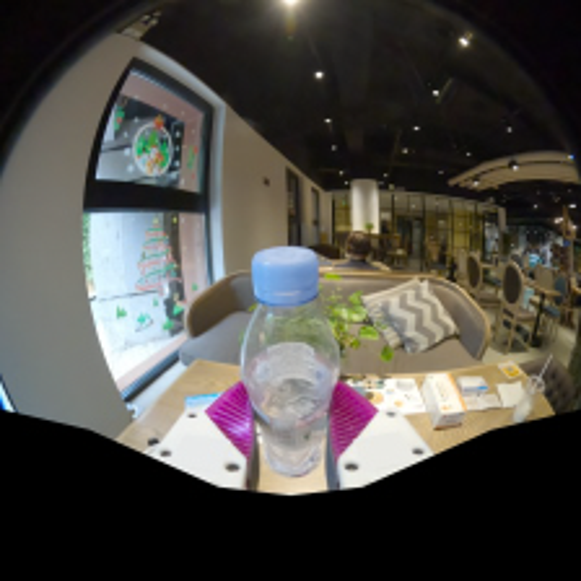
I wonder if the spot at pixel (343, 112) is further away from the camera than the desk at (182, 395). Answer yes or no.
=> Yes.
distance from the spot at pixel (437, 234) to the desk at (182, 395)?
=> About 677.2 centimeters.
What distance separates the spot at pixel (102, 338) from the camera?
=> About 78.8 centimeters.
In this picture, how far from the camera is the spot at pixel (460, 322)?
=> About 109.5 centimeters.
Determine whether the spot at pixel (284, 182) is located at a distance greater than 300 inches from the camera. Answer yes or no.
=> No.
